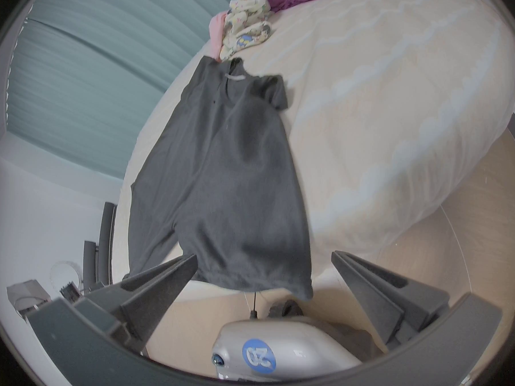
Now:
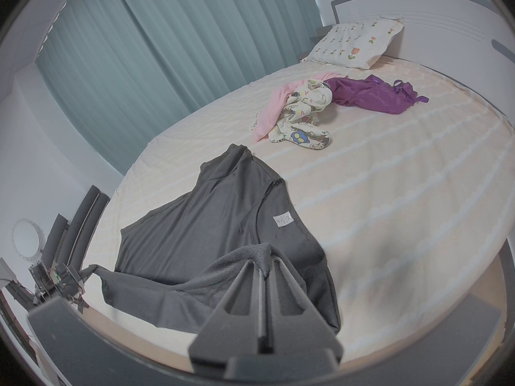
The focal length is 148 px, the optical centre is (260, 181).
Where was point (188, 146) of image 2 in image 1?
[164, 113]
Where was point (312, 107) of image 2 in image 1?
[246, 12]
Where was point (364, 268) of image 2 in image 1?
[328, 85]
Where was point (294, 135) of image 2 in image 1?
[239, 41]
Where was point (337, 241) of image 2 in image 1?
[290, 82]
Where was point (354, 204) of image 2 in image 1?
[303, 51]
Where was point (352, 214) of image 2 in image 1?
[301, 58]
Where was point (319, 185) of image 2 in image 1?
[267, 59]
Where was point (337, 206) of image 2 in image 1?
[285, 61]
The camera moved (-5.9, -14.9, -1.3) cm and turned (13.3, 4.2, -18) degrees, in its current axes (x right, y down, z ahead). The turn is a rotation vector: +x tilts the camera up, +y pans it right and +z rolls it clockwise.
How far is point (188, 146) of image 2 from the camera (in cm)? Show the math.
Match in image 1: (164, 113)
Lens distortion: too large to triangulate
Depth by eye: about 63.9 cm
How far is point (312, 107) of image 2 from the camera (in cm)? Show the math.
Match in image 1: (246, 12)
Lens distortion: too large to triangulate
Depth by eye: about 32.3 cm
